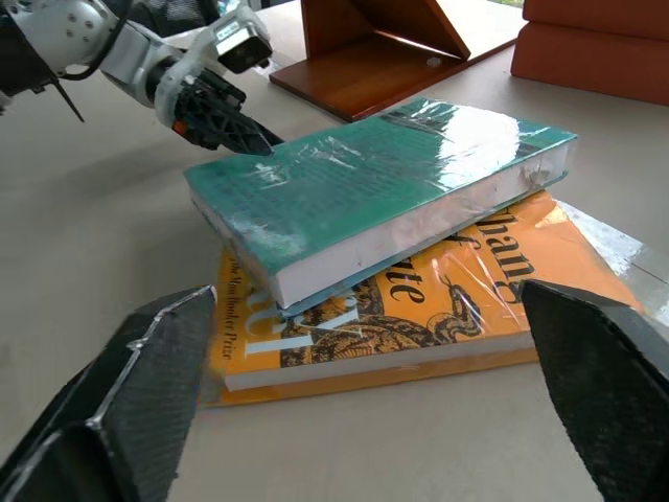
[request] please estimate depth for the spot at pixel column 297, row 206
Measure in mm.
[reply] Roughly 248 millimetres
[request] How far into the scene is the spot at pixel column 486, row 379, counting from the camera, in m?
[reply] Roughly 0.221 metres
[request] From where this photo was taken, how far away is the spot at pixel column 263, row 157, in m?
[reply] Roughly 0.312 metres
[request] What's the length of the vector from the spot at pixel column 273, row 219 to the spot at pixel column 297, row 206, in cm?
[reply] Roughly 1.8 centimetres
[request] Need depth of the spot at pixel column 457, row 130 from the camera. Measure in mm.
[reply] Roughly 312 millimetres
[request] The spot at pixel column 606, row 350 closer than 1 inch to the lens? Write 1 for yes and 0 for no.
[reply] 0
